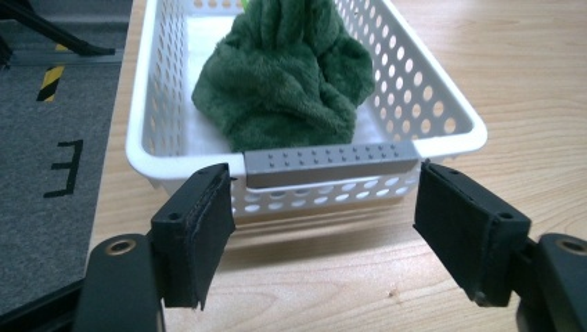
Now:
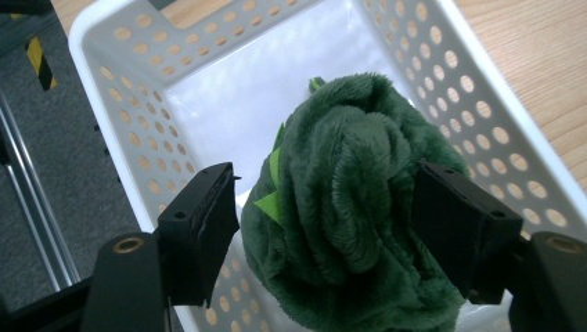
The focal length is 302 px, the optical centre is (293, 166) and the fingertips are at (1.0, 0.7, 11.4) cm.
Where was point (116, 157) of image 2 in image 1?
out of view
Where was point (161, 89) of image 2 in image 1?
[185, 14]
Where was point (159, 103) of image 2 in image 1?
[182, 22]
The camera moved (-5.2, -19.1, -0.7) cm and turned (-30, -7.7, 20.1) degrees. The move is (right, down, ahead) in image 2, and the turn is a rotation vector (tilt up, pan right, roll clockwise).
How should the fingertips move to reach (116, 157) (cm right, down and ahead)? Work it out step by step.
In image 1: out of view, so can't triangulate
Depth ~ 14.3 cm
Right of the camera = (x - centre x) * depth / focal length = (116 - 293) * 14.3 / 302 = -8.4 cm
Down from the camera = (y - centre y) * depth / focal length = (157 - 166) * 14.3 / 302 = -0.4 cm
From the fingertips = (right, down, depth) - fingertips = (-8.4, -0.4, 14.3) - (1.0, 0.7, 11.4) = (-9.4, -1.1, 2.9) cm
Between the fingers? no
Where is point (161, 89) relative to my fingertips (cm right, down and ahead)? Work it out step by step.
In image 1: (185, 14)
Lens distortion: small
Without the rotation = (185, 14) rotated by (30, 7.7, -20.1) degrees = (87, -184)
Disparity in y = -184 - 89 = -273 px
Pixels from centre = -184 - 166 = -350 px
Depth = (focal length * move down - pixels from centre * move ahead) / disparity = (302 * (-19.1) - (-350) * (-0.7)) / (-273) = (-5768.2 - 245) / (-273) = -6013.2 / (-273) = 22.0 cm
Right of the camera ~ -9.8 cm
Down from the camera ~ -5.7 cm
From the fingertips = (right, down, depth) - fingertips = (-9.8, -5.7, 22.0) - (1.0, 0.7, 11.4) = (-10.8, -6.4, 10.6) cm
Between the fingers? no
